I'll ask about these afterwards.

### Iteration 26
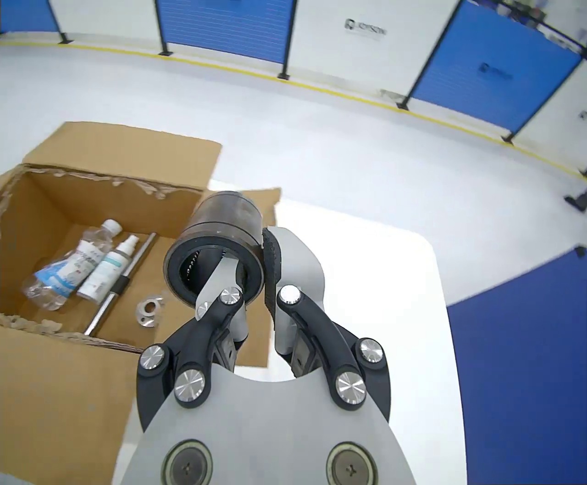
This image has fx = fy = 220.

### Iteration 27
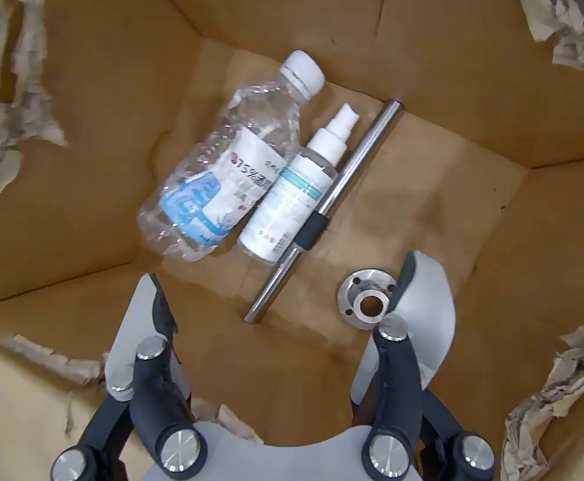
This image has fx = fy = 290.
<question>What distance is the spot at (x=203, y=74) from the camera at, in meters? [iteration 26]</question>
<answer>2.25</answer>
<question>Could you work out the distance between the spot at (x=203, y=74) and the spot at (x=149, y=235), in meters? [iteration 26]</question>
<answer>2.53</answer>
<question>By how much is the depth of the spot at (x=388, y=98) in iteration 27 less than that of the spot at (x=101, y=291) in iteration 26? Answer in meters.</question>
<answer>0.15</answer>
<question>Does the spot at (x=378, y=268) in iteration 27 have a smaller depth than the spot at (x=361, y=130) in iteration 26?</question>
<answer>Yes</answer>
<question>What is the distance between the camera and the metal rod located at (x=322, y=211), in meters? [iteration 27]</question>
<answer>0.26</answer>
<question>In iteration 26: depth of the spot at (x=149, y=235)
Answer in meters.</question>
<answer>0.47</answer>
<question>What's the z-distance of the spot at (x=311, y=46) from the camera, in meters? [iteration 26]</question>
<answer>2.14</answer>
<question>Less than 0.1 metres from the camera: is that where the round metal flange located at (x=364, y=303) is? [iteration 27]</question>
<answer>No</answer>
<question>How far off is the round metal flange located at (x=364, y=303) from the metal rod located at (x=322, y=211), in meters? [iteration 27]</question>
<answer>0.10</answer>
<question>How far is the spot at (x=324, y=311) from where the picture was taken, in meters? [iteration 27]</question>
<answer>0.28</answer>
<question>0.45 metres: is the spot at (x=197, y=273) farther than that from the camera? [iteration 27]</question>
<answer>No</answer>
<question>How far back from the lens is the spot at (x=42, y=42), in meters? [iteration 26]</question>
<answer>2.44</answer>
